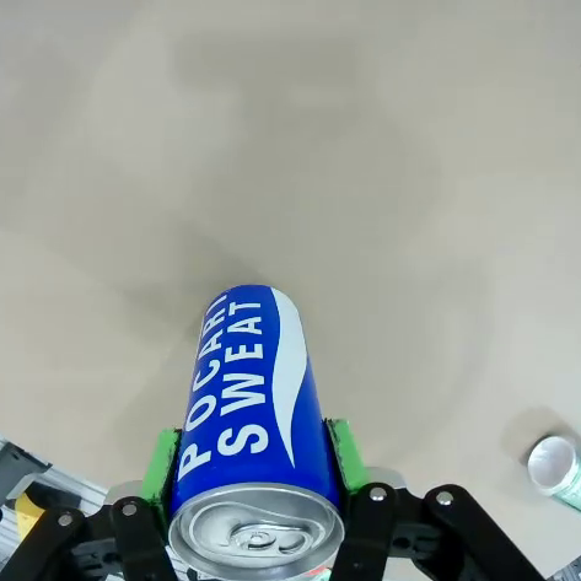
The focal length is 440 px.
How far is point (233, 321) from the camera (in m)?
0.19
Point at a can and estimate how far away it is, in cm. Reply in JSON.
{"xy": [256, 490], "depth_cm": 11.0}
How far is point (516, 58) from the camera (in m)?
0.17
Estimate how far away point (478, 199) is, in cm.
21.0
